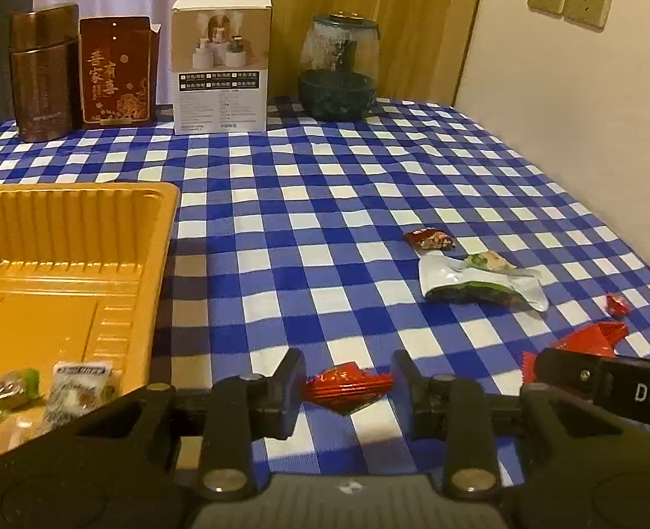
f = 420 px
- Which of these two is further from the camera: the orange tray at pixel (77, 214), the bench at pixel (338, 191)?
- The bench is deeper.
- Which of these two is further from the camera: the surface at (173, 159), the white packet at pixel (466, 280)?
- The surface at (173, 159) is deeper.
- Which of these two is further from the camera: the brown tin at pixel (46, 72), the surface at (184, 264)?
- The brown tin at pixel (46, 72) is deeper.
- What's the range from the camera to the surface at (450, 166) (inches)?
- Around 22.3 in.
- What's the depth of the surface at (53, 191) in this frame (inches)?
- 11.8 in or so.
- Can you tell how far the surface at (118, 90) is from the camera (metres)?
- Depth: 0.521 m.
